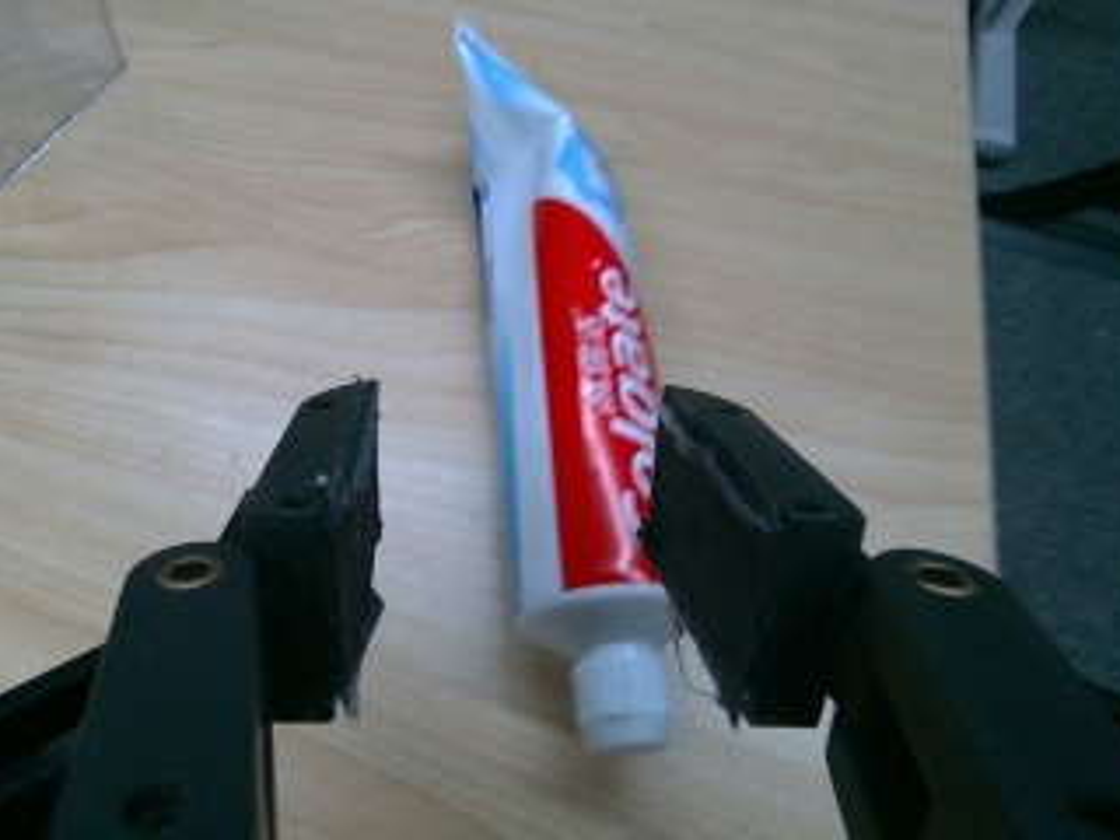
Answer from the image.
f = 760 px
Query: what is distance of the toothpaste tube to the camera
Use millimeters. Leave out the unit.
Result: 168
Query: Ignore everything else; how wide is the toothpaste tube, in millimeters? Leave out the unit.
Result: 37
